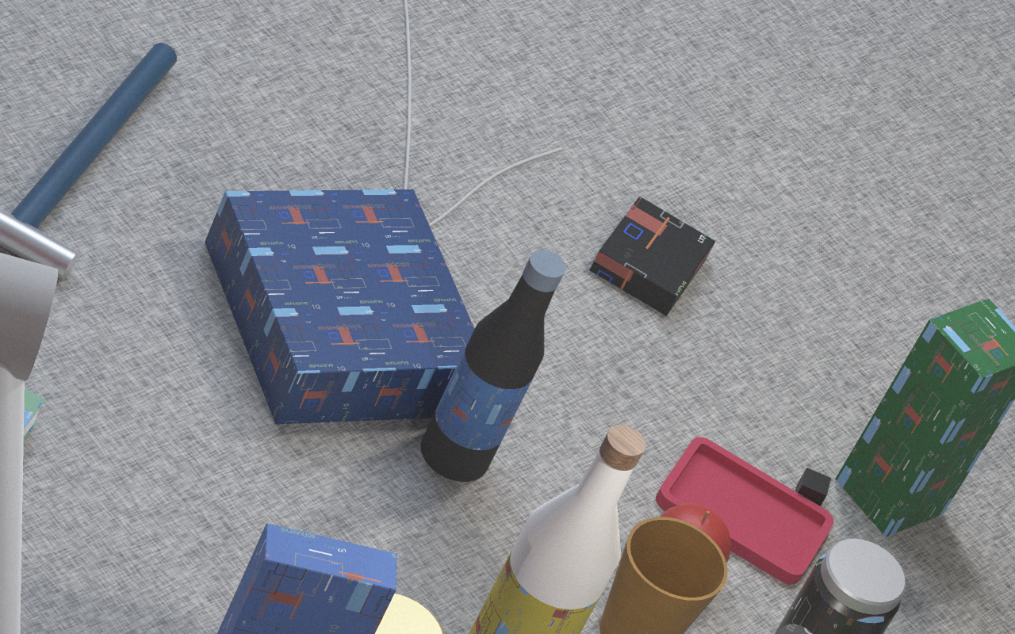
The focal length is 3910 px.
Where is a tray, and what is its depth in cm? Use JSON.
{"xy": [749, 509], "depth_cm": 330.6}
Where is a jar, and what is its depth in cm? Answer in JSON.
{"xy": [849, 591], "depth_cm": 308.0}
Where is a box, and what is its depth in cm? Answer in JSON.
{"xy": [652, 255], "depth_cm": 345.4}
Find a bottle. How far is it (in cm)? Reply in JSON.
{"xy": [492, 376], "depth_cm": 313.3}
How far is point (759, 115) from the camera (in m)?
3.687
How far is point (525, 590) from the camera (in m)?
2.945
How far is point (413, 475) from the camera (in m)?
3.205
